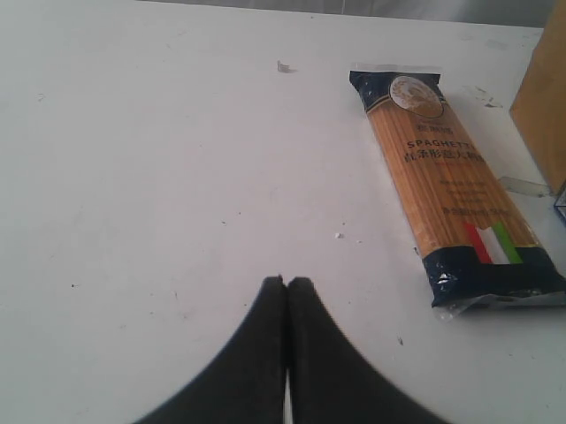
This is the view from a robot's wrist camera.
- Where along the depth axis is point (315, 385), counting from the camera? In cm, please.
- 6.9 centimeters
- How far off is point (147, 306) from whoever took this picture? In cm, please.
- 29.1 centimeters
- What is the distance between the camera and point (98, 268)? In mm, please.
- 312 millimeters
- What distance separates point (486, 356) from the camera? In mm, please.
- 286 millimeters
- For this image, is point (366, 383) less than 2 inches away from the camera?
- nope
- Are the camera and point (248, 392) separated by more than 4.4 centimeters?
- yep
